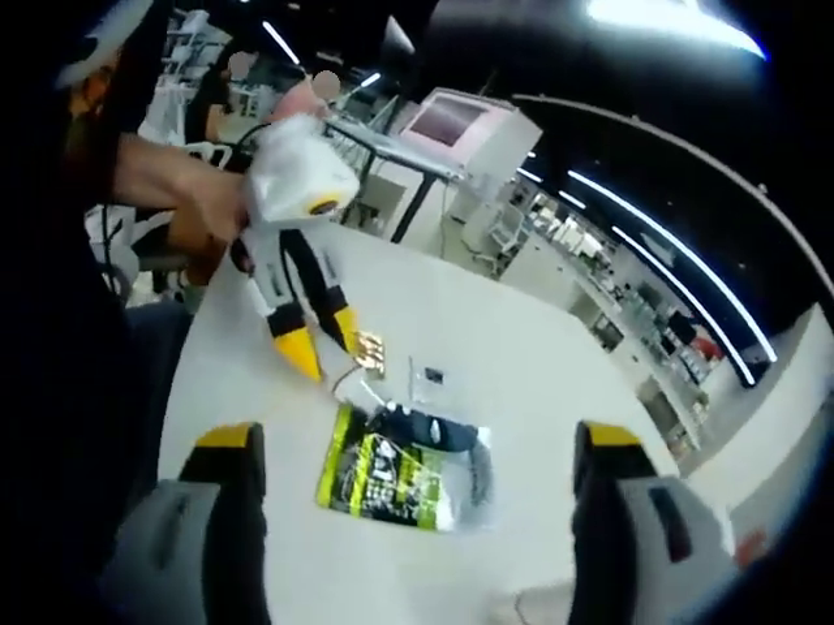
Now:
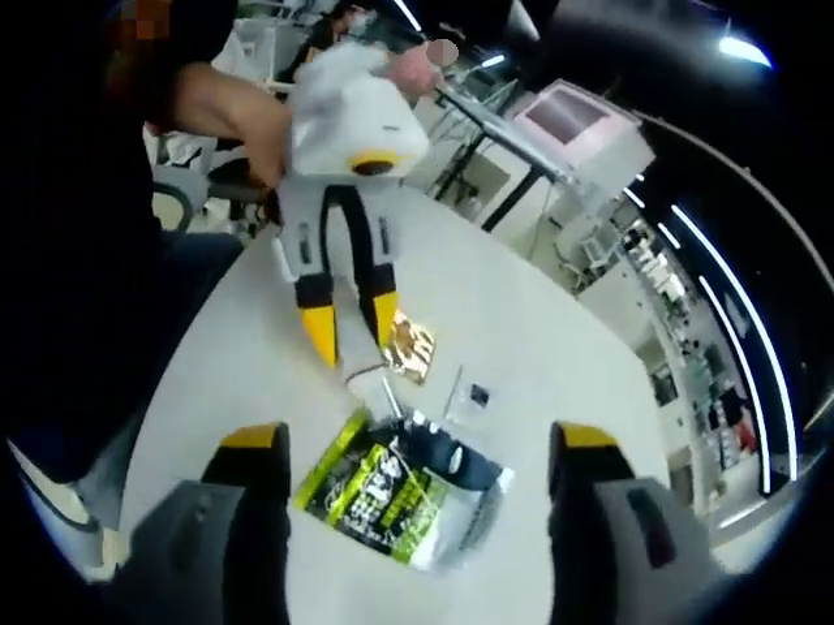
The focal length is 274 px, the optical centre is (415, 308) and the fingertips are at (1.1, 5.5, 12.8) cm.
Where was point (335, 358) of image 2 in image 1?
[319, 372]
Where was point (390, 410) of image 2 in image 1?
[377, 405]
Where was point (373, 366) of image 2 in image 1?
[348, 372]
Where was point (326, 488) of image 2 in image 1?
[339, 483]
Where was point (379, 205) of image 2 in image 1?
[319, 239]
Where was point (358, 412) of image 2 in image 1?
[343, 413]
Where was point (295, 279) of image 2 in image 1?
[271, 311]
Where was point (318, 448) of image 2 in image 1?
[321, 453]
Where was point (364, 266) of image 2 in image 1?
[317, 291]
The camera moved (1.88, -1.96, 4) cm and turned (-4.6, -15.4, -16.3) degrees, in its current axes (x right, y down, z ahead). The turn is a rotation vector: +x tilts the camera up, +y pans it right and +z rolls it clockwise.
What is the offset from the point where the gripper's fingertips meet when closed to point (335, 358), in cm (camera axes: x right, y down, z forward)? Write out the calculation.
In image 1: (319, 372)
Lens distortion: too large to triangulate
Depth by eye ≈ 18.4 cm
Right of the camera ≈ -5.6 cm
Down from the camera ≈ 3.5 cm
From the fingertips = (right, down, depth) − fingertips = (-5.6, 3.5, 18.4) − (1.1, 5.5, 12.8) = (-6.7, -2.0, 5.6) cm
If I closed now, would that point be between the fingertips? no
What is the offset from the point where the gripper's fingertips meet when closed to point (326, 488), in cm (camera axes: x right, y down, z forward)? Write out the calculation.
In image 1: (339, 483)
Lens distortion: too large to triangulate
Depth by eye ≈ 14.4 cm
Right of the camera ≈ -5.8 cm
Down from the camera ≈ 11.9 cm
From the fingertips = (right, down, depth) − fingertips = (-5.8, 11.9, 14.4) − (1.1, 5.5, 12.8) = (-6.9, 6.4, 1.6) cm
If I closed now, would that point be between the fingertips? no
